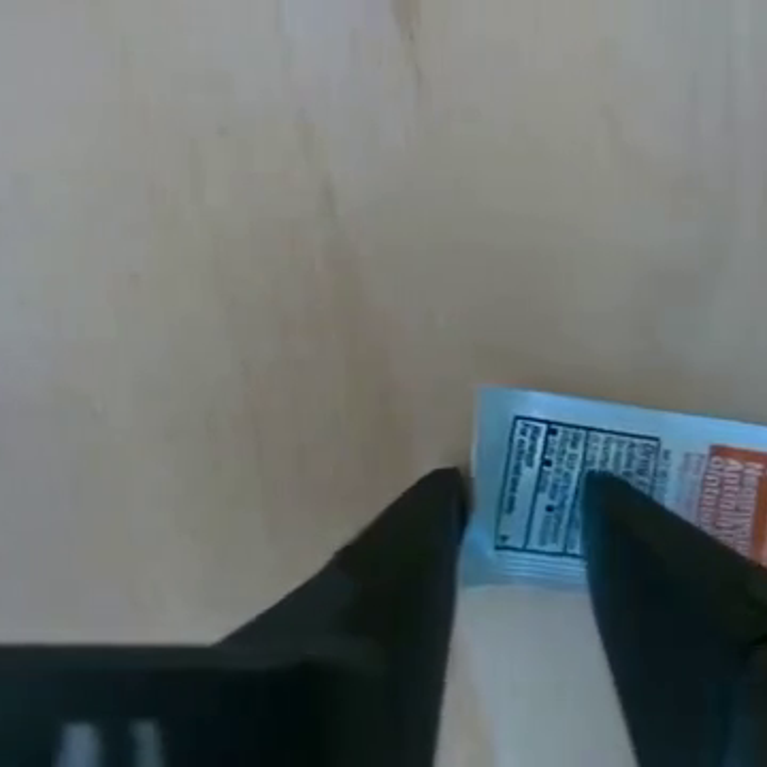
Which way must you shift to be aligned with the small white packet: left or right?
right
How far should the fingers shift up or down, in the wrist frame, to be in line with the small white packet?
8 mm up
